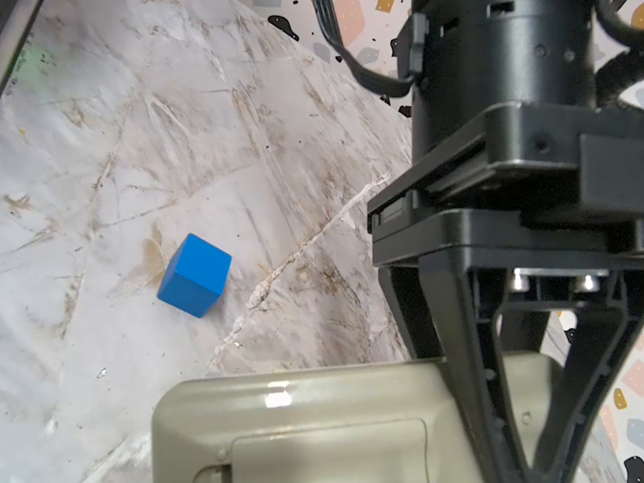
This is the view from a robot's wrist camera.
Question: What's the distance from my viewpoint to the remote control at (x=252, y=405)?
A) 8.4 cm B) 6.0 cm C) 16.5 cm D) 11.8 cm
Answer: D) 11.8 cm

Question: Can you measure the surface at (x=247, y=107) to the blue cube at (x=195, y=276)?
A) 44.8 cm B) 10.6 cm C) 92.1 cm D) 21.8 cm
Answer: D) 21.8 cm

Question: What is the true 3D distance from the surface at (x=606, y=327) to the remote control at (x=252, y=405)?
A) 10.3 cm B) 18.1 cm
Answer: A) 10.3 cm

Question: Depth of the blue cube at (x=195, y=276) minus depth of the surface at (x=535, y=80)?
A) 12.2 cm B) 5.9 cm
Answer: A) 12.2 cm

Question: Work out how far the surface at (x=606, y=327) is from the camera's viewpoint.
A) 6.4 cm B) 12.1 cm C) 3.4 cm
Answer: B) 12.1 cm

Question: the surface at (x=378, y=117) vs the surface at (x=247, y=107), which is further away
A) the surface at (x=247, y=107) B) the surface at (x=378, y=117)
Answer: B) the surface at (x=378, y=117)

